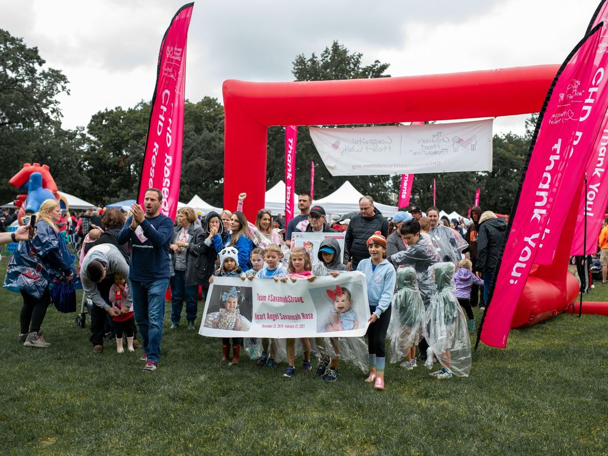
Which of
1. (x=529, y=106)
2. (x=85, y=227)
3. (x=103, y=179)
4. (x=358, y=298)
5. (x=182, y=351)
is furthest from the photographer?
(x=103, y=179)

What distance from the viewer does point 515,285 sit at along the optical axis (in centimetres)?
564

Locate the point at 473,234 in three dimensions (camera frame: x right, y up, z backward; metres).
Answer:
(3.61, -0.14, -10.72)

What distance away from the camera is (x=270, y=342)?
18.7 ft

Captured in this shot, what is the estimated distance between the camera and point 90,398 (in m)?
4.42

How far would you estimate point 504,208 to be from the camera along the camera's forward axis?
5472 cm

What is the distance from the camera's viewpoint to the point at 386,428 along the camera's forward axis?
3.82 meters

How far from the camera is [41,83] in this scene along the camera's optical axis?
1464 inches

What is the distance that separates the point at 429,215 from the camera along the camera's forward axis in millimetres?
7630

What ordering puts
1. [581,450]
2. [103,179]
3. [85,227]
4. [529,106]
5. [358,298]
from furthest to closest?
1. [103,179]
2. [85,227]
3. [529,106]
4. [358,298]
5. [581,450]

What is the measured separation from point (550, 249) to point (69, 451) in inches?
221

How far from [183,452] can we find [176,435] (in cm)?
28

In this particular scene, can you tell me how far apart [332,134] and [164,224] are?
4.82 meters

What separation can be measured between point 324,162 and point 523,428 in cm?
643

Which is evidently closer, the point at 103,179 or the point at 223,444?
the point at 223,444

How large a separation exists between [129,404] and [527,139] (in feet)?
205

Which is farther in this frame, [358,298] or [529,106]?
[529,106]

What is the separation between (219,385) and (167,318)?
11.5ft

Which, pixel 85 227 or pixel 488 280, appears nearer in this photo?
pixel 488 280

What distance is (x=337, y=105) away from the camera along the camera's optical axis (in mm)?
8462

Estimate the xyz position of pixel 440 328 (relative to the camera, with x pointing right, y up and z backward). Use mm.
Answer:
(1462, -1079, -5410)

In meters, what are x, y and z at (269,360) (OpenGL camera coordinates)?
(-0.39, -1.49, -5.65)

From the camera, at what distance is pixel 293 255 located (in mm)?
5281
